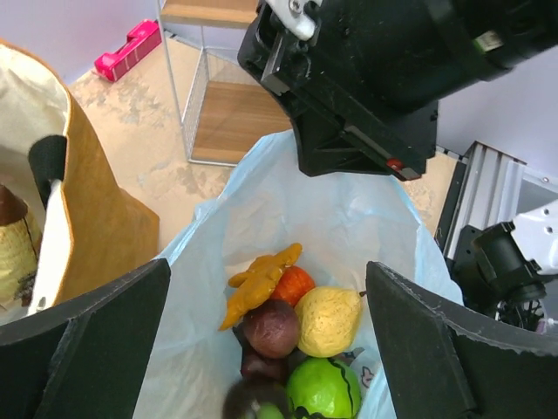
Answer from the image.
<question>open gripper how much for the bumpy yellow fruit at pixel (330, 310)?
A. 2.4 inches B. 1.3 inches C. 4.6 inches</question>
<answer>A.</answer>
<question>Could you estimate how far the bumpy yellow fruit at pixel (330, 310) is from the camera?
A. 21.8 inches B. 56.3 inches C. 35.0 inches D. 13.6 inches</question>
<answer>D.</answer>
